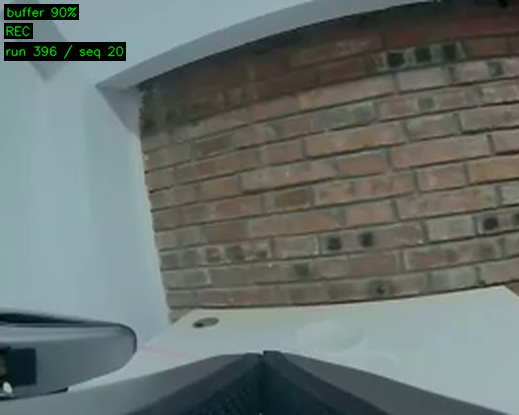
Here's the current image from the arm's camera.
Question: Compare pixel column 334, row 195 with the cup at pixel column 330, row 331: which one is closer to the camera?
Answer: the cup at pixel column 330, row 331

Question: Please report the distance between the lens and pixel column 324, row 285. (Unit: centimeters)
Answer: 70 cm

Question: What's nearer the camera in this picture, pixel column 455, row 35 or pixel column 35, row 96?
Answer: pixel column 455, row 35

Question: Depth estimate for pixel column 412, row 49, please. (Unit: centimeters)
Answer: 62 cm

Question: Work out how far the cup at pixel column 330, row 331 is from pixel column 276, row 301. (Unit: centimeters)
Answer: 36 cm

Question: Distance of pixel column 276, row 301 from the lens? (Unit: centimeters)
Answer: 74 cm

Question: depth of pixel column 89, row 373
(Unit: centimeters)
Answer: 14 cm

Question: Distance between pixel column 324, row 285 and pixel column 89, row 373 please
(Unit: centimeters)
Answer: 63 cm

